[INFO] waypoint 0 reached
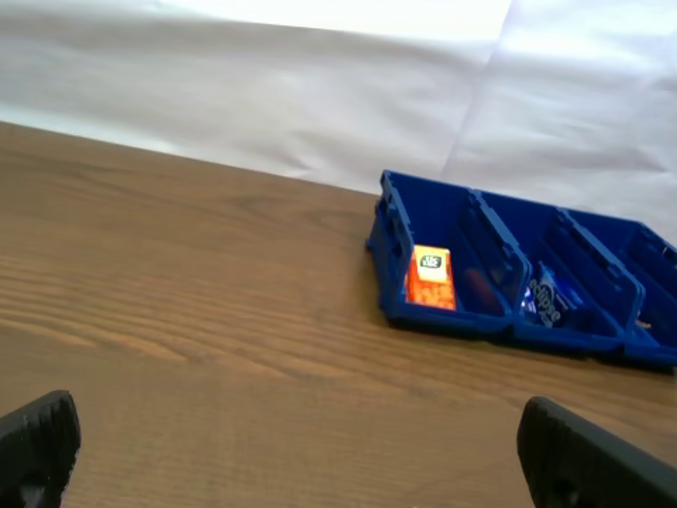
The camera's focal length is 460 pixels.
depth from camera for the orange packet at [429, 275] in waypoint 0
About 0.400 meters.
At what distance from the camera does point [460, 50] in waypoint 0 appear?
About 0.529 meters.
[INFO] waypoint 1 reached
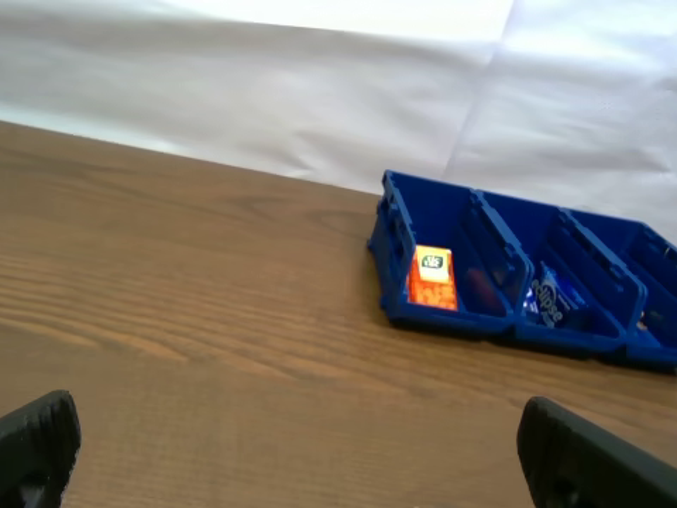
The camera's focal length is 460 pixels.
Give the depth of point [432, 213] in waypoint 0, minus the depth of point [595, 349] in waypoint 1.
0.083 meters.
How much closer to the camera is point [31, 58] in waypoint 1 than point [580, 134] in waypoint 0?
0.087 meters.
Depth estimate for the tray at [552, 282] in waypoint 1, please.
About 0.445 meters.
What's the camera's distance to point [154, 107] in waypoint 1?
About 0.546 meters.
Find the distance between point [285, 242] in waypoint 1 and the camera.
About 0.477 meters.
